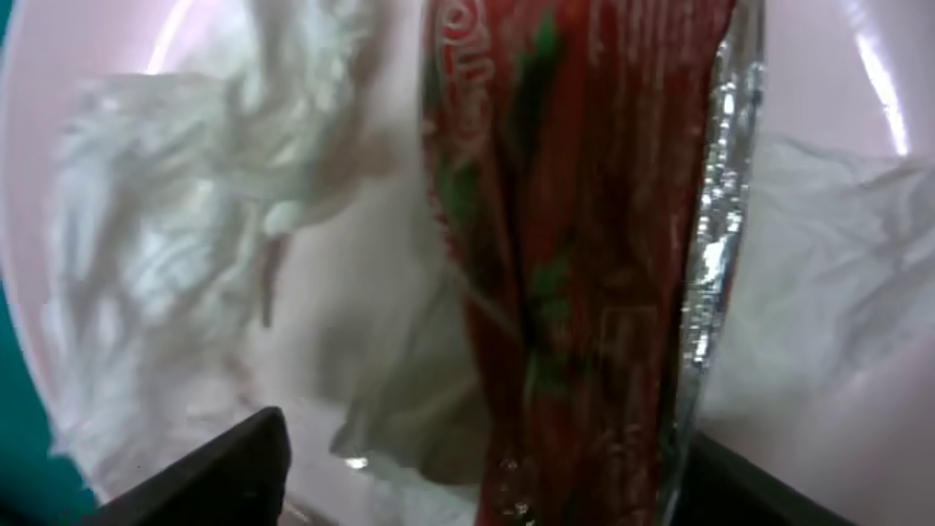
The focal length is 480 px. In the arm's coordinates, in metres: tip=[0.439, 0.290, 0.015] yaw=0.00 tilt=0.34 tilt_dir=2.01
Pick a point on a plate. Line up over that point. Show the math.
Plate: at (878, 59)
Where the gripper would land: (465, 425)
Gap right in the image: about 0.070 m
Gap up in the image: about 0.071 m
Image right, in the arm's axes = (cos(yaw), sin(yaw)) = (cos(0.00), sin(0.00)) = (1.000, 0.000)
Image up, in the arm's axes = (-sin(yaw), cos(yaw)) = (0.000, 1.000)
Move = gap right * image right + gap up * image up = 0.070 * (1.000, 0.000) + 0.071 * (0.000, 1.000) = (0.070, 0.071) m
Goal = tip + move = (0.439, 0.290) + (0.070, 0.071) = (0.509, 0.361) m
Distance to move = sqrt(0.070^2 + 0.071^2) = 0.100 m
Already lined up (within 0.02 m)? 0.100 >= 0.02, so no
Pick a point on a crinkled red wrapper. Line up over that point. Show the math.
Crinkled red wrapper: at (585, 218)
Where the gripper would land: (465, 425)
Gap right in the image: about 0.020 m
Gap up in the image: about 0.044 m
Image right, in the arm's axes = (cos(yaw), sin(yaw)) = (cos(0.00), sin(0.00)) = (1.000, 0.000)
Image up, in the arm's axes = (-sin(yaw), cos(yaw)) = (0.000, 1.000)
Move = gap right * image right + gap up * image up = 0.020 * (1.000, 0.000) + 0.044 * (0.000, 1.000) = (0.020, 0.044) m
Goal = tip + move = (0.439, 0.290) + (0.020, 0.044) = (0.459, 0.334) m
Distance to move = sqrt(0.020^2 + 0.044^2) = 0.048 m
Already lined up (within 0.02 m)? 0.048 >= 0.02, so no
